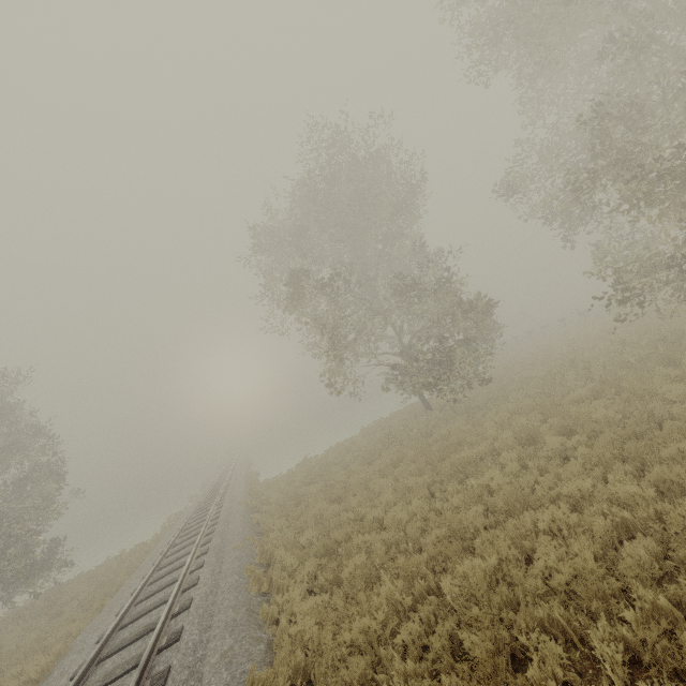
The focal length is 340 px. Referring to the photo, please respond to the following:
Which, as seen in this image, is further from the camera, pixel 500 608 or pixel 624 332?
pixel 624 332

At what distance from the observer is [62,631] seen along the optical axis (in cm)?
1141

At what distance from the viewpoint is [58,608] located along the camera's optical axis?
14922mm

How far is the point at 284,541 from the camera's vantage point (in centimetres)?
1017

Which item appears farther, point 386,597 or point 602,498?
point 602,498

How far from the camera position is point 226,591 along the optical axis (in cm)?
855

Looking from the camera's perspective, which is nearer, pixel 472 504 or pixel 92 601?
pixel 472 504

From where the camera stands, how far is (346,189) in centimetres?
1927

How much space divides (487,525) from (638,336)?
41.2ft

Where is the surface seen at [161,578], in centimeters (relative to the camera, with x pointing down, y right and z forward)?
(792, -612, 1155)

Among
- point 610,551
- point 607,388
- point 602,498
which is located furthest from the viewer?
point 607,388

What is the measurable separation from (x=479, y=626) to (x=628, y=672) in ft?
4.77

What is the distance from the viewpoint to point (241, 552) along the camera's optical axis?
1096cm

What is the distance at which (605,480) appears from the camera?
679 cm

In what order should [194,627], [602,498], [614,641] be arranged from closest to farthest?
[614,641]
[602,498]
[194,627]

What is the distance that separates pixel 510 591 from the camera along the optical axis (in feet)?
15.5

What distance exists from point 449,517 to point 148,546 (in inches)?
776

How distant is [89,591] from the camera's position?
15.1 metres

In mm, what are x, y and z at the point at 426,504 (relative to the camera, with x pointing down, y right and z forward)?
(3968, 2043, 8438)
